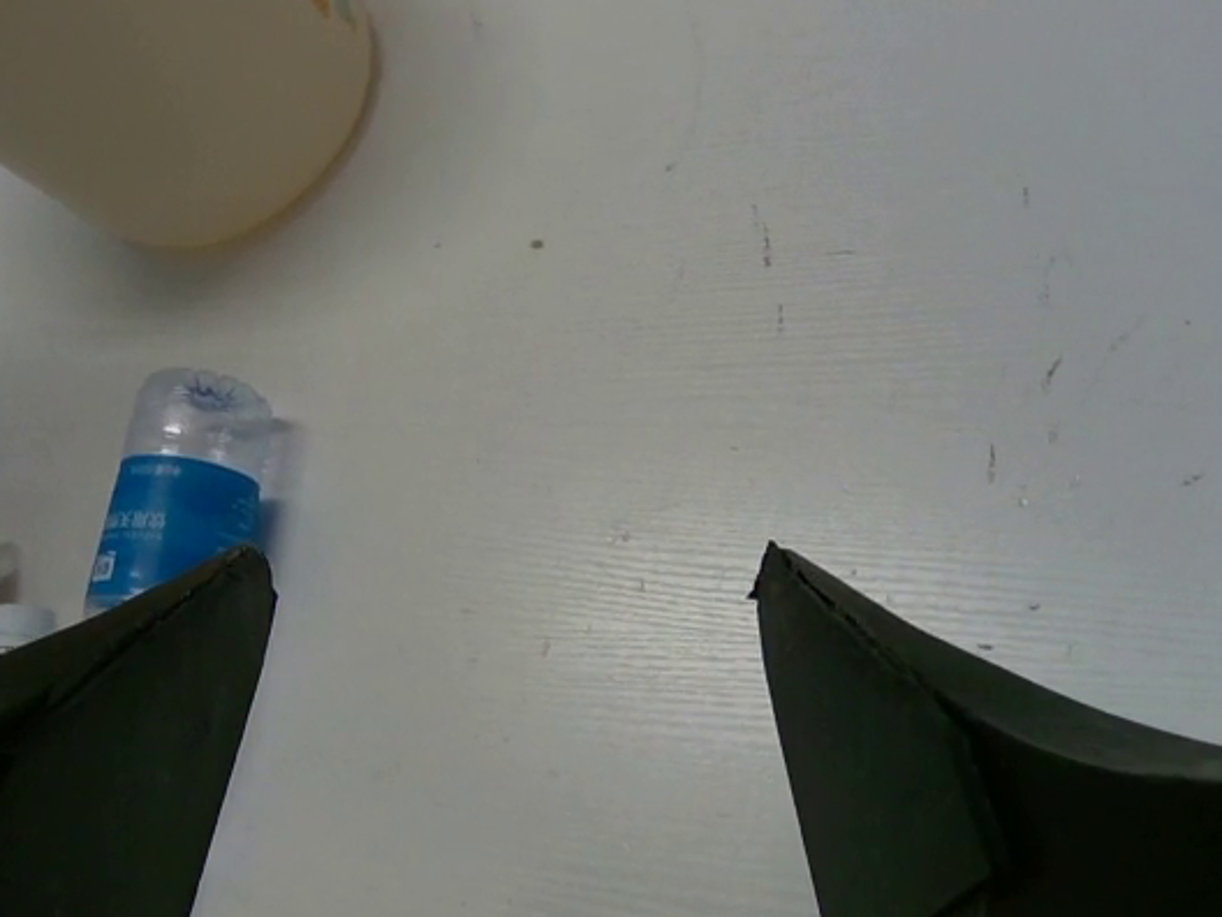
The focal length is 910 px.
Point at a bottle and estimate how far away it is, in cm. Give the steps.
Pixel: (188, 489)
Edges: (116, 485), (257, 520)
Size in the image = sqrt((257 - 116)**2 + (520 - 485)**2) = 145 px
Real size ~ 6.3 cm
Depth = focal length * real size / size in the image = 910 * 6.3 / 145 = 39.5 cm
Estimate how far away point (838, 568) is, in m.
0.344
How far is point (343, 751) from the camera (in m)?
0.386
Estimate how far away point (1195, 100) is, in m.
0.359
